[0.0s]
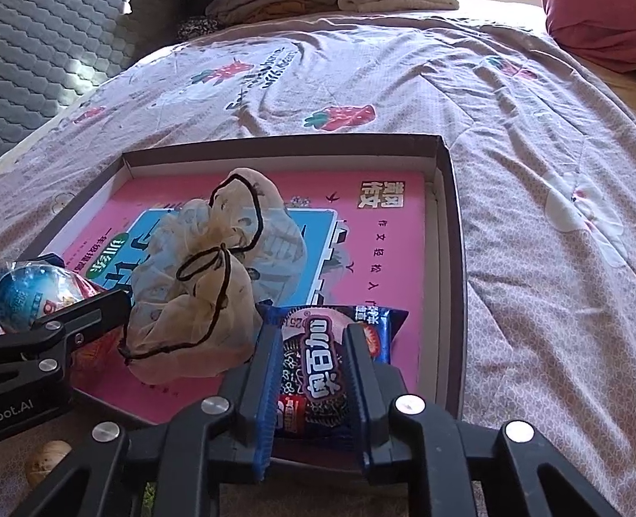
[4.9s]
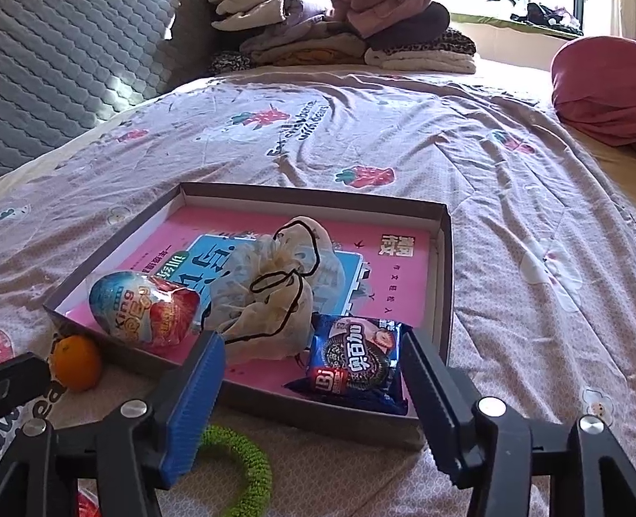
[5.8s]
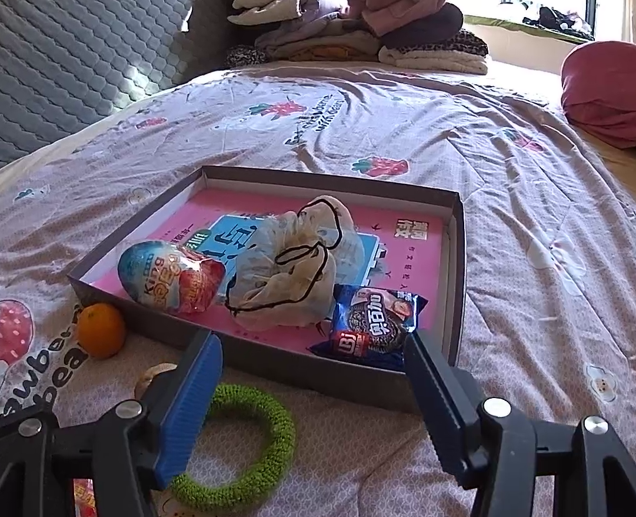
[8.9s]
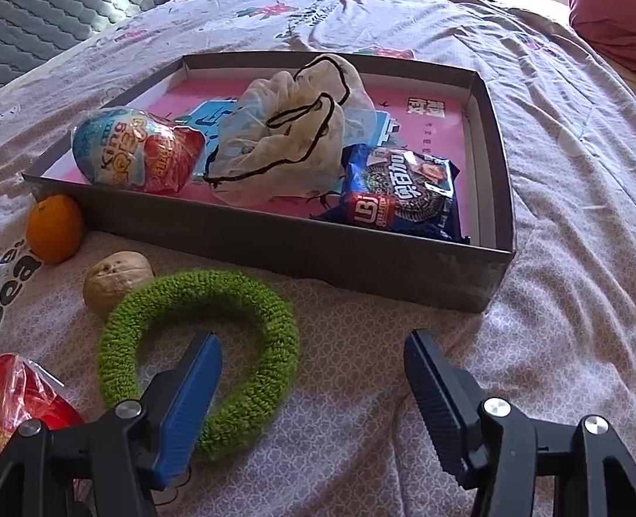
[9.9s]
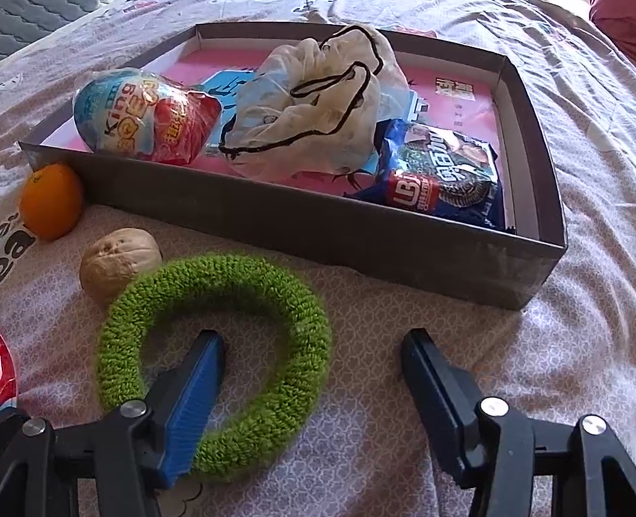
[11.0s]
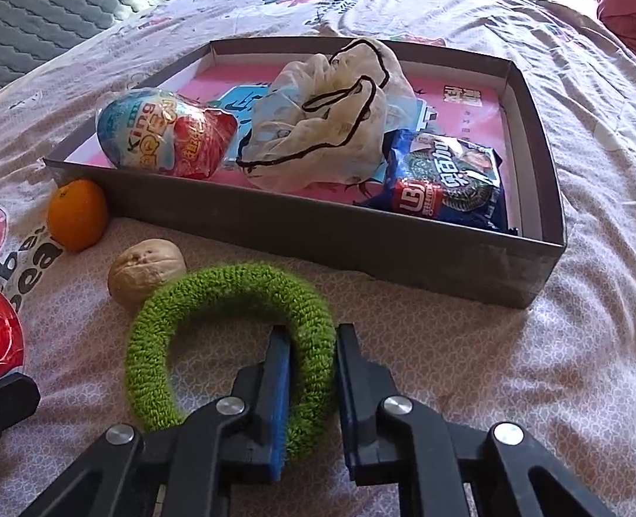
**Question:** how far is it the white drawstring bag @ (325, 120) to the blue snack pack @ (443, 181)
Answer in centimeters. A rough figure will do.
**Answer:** 7

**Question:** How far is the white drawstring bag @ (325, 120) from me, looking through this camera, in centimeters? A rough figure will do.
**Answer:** 17

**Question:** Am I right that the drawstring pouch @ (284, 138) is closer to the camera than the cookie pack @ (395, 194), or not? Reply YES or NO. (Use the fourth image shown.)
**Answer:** NO.

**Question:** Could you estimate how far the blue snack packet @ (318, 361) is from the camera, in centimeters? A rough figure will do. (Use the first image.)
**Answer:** 13

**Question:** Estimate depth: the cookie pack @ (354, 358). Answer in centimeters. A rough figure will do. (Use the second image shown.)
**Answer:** 20

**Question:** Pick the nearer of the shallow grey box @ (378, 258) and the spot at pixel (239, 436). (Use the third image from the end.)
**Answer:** spot at pixel (239, 436)

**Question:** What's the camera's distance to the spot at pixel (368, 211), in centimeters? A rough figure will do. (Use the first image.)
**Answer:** 23

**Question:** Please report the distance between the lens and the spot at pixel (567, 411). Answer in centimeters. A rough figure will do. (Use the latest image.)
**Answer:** 10

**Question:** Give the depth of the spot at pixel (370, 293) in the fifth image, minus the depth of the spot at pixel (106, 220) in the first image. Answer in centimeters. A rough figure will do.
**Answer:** -15

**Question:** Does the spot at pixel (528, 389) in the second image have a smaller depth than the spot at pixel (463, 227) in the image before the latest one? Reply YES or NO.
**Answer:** NO.

